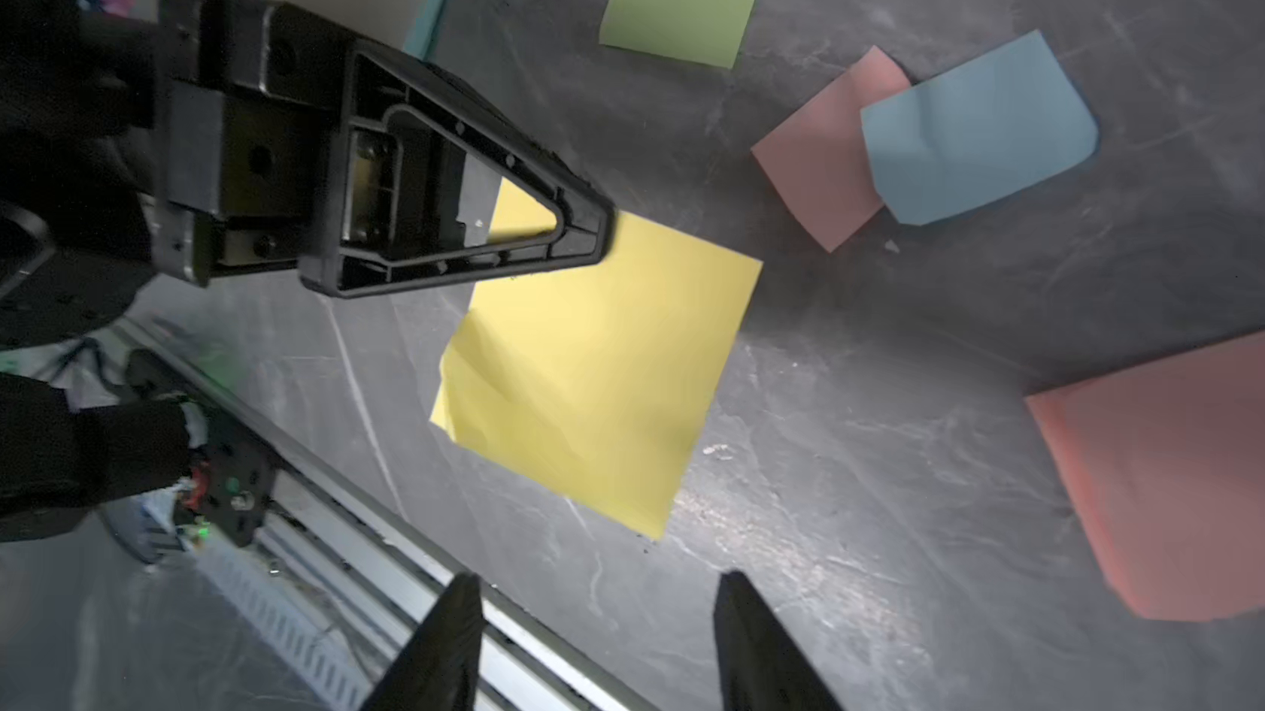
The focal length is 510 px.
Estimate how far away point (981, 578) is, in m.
0.196
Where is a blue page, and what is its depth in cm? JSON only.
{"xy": [993, 125], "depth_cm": 19.6}
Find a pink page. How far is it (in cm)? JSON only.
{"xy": [808, 153], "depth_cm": 22.5}
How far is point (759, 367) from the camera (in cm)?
23.3
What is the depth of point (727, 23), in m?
0.242
